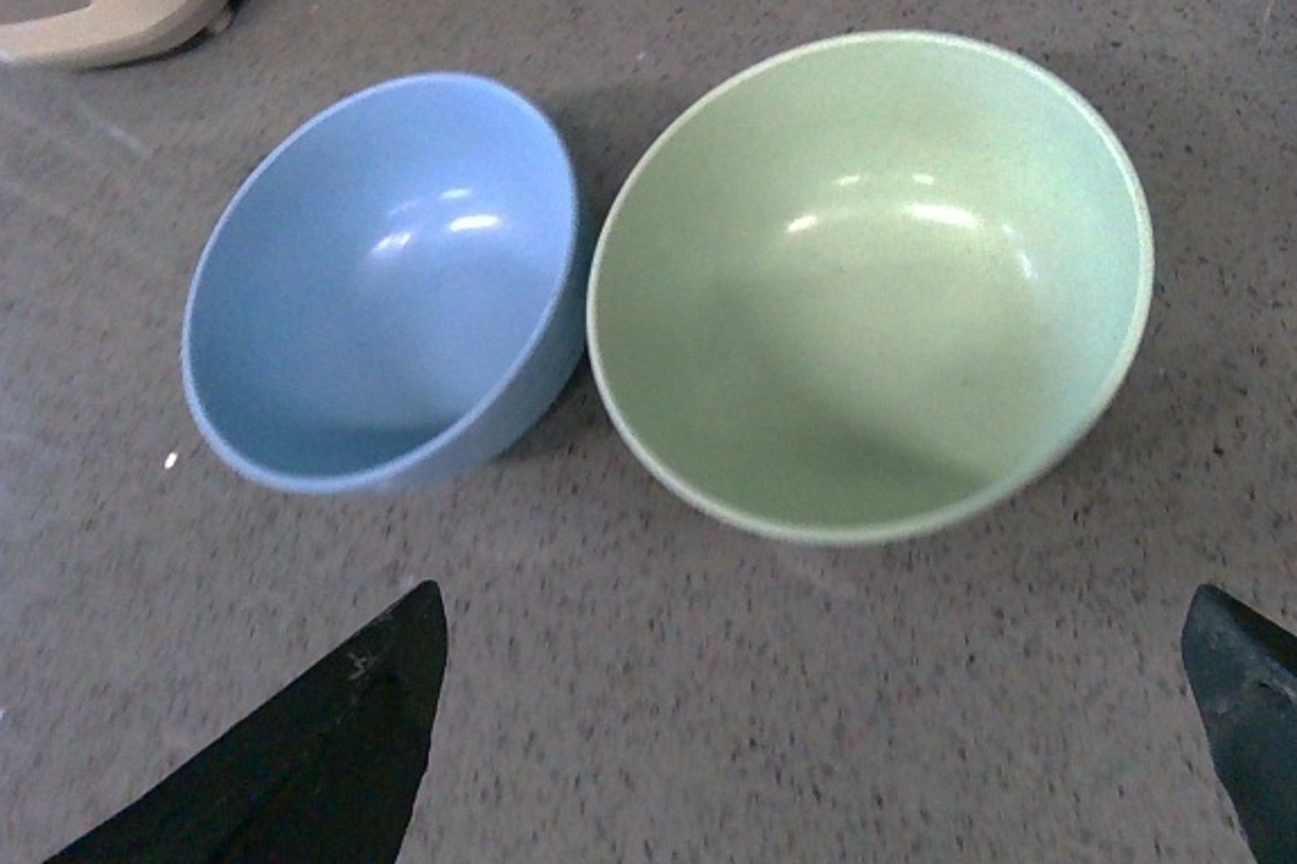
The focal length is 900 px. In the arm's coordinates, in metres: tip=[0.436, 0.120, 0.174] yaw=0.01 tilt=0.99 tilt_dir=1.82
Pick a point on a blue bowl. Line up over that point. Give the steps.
Blue bowl: pixel (386, 310)
Going straight down, the gripper lands at: (940, 721)
Error right in the image ≈ -0.174 m
Error up in the image ≈ 0.137 m
Image right, in the arm's axes = (cos(yaw), sin(yaw)) = (cos(0.01), sin(0.01)) = (1.000, 0.010)
Image up, in the arm's axes = (-sin(yaw), cos(yaw)) = (-0.010, 1.000)
Move = error right * image right + error up * image up = -0.174 * (1.000, 0.010) + 0.137 * (-0.010, 1.000) = (-0.175, 0.135) m
Target = tip + move = (0.436, 0.120) + (-0.175, 0.135) = (0.261, 0.255) m
Length of the move = sqrt((-0.175)^2 + 0.135^2) = 0.221 m
Already lined up (within 0.02 m)? 0.221 >= 0.02, so no
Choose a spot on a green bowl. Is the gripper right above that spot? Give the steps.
Green bowl: pixel (871, 276)
Going straight down, the gripper lands at: (940, 721)
Error right in the image ≈ -0.008 m
Error up in the image ≈ 0.126 m
Image right, in the arm's axes = (cos(yaw), sin(yaw)) = (cos(0.01), sin(0.01)) = (1.000, 0.010)
Image up, in the arm's axes = (-sin(yaw), cos(yaw)) = (-0.010, 1.000)
Move = error right * image right + error up * image up = -0.008 * (1.000, 0.010) + 0.126 * (-0.010, 1.000) = (-0.009, 0.126) m
Target = tip + move = (0.436, 0.120) + (-0.009, 0.126) = (0.427, 0.246) m
Length of the move = sqrt((-0.009)^2 + 0.126^2) = 0.126 m
Lined up (within 0.02 m)? 0.126 >= 0.02, so no
